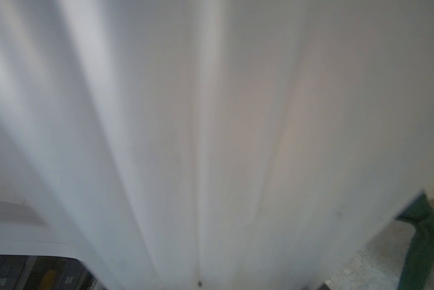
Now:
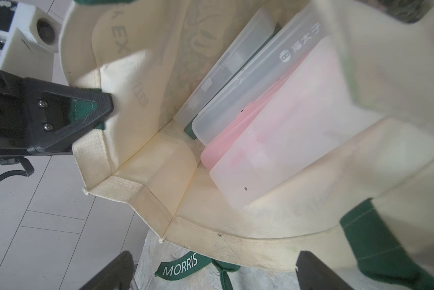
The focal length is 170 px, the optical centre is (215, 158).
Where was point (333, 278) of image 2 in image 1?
on the gripper
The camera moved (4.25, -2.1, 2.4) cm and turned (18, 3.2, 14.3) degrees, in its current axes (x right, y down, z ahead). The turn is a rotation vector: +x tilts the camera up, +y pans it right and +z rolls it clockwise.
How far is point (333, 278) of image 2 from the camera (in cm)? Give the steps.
In image 1: it moves with the camera, so can't triangulate
Depth by eye ≈ 7.0 cm
